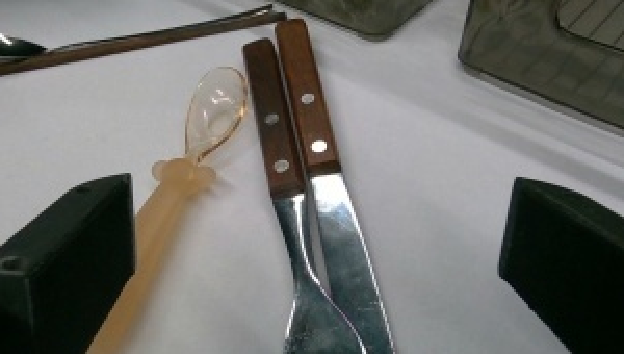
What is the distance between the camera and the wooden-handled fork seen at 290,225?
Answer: 15.8 centimeters
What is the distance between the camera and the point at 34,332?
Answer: 5.9 centimeters
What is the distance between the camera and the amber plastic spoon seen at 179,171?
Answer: 17.0 centimeters
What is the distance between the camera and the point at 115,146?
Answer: 19.4 centimeters
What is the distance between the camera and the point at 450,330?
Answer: 13.5 centimeters
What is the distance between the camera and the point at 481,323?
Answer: 13.6 centimeters
